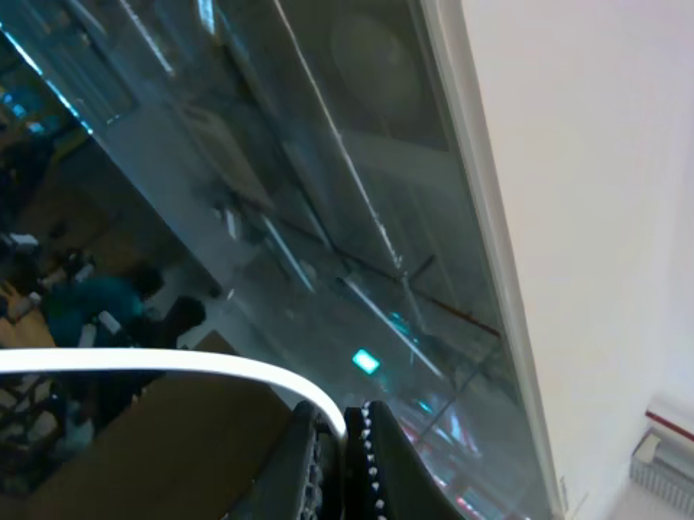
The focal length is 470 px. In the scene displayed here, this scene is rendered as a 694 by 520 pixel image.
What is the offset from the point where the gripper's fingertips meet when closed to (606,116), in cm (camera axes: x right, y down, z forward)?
(59.2, -36.1, 97.3)

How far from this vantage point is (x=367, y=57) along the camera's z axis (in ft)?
5.948

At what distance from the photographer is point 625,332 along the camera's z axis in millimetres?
1725

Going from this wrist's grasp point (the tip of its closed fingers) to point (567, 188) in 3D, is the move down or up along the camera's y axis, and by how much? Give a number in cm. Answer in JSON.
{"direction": "up", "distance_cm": 19.6}

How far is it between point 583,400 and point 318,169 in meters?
1.920

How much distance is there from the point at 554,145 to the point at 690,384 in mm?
1955

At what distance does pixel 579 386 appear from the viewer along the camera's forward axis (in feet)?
5.261

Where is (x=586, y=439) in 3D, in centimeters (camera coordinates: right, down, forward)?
(98.0, 73.8, 192.0)

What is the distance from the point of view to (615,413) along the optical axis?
2058mm

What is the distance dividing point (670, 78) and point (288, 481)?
1518 mm

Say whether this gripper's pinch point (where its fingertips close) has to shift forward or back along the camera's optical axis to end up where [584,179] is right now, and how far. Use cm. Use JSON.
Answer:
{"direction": "forward", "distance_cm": 100.7}

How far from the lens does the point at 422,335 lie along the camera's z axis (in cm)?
366.3

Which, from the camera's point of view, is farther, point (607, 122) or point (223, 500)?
point (223, 500)

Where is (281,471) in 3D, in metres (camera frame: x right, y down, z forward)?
(-0.009, 0.030, 0.066)

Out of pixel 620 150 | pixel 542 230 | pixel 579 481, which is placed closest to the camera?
pixel 542 230

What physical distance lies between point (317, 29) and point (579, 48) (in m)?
1.382

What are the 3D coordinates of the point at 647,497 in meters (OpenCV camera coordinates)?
(1.791, 1.421, 2.792)

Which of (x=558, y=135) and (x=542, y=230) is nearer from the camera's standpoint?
(x=558, y=135)

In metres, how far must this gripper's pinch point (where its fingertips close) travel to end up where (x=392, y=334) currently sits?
3.866

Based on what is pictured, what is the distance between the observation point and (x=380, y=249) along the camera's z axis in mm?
3175

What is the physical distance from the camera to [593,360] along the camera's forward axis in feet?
5.285

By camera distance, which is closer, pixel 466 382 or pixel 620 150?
pixel 620 150

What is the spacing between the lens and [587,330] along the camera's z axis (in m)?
1.462

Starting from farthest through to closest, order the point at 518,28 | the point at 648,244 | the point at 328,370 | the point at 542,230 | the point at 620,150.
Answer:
the point at 328,370 → the point at 648,244 → the point at 620,150 → the point at 542,230 → the point at 518,28

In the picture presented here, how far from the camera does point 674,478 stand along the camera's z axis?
271.3cm

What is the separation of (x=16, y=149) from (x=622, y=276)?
2.884 metres

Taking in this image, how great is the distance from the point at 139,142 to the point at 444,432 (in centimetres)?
331.4
